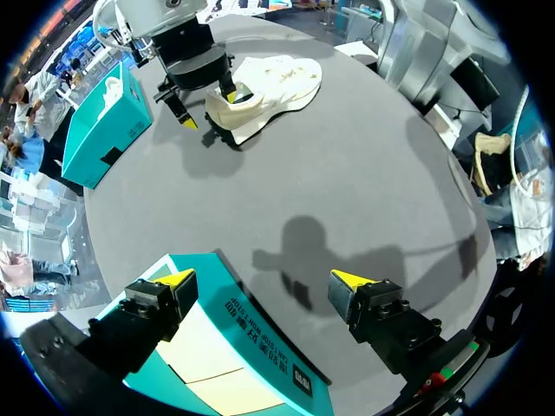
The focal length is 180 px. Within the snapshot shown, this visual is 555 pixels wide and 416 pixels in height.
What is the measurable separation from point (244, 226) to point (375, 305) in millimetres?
268

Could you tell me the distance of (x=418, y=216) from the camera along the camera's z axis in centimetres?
28.6

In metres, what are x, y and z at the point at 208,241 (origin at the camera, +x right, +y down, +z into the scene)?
(-0.114, 0.061, 0.314)

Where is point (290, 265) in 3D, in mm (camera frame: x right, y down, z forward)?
(30, 96, 294)

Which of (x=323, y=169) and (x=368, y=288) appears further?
(x=323, y=169)

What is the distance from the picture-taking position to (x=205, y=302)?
173 millimetres

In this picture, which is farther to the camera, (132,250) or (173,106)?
(132,250)

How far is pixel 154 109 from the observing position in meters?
0.41

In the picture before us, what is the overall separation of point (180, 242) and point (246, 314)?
18.4 centimetres

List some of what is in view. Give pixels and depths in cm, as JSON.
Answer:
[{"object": "sneaker", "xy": [270, 78], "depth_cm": 26.8}]

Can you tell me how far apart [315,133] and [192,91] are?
360mm

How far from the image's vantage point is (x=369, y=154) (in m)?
0.32

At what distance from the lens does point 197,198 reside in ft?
1.09

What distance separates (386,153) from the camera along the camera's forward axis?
31.8 centimetres

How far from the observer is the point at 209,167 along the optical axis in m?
0.34

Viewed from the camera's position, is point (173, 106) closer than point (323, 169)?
Yes

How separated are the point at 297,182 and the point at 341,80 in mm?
319

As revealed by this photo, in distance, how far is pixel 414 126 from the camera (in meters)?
0.32
